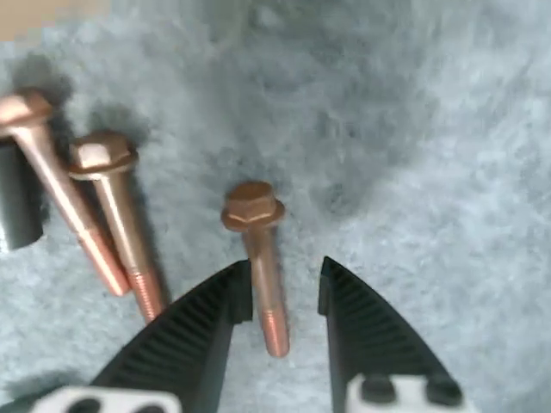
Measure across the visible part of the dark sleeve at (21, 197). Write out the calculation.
Actual size ≈ 3.1 cm
Edges: (21, 151), (21, 247)
Size in pixels = 247 - 151 = 96 px
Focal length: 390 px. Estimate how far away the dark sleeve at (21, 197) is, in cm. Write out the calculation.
Depth = focal length × actual size / size in pixels = 390 × 3.1 / 96 = 12.6 cm
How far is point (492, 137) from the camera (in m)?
0.125
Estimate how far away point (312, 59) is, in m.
0.115
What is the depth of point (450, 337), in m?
0.160
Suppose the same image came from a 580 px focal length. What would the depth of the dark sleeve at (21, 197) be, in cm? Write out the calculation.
Depth = focal length × actual size / size in pixels = 580 × 3.1 / 96 = 18.7 cm
